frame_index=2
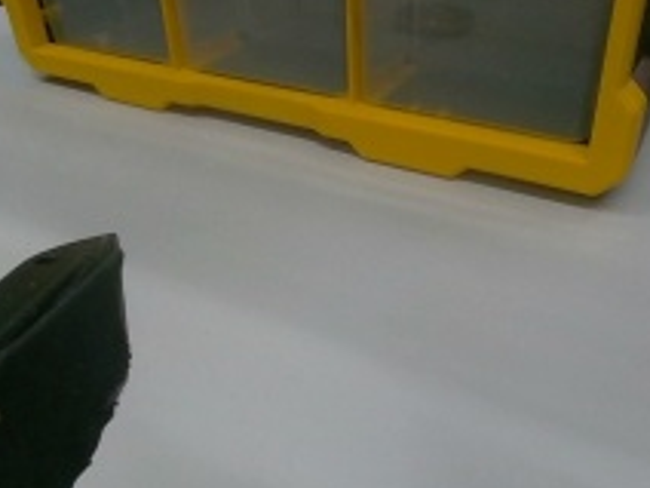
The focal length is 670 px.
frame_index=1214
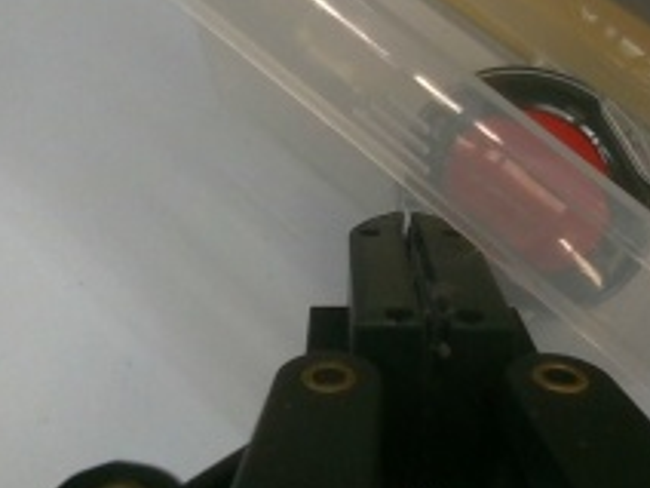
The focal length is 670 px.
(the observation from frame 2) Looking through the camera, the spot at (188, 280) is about 271 mm away.
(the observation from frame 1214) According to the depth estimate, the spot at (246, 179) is 190 mm from the camera.
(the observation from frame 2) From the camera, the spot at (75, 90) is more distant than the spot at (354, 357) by 217 mm.
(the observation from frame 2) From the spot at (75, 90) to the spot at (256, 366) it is 299 mm.
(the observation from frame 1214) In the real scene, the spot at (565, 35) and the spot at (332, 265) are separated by 92 mm, point to point.
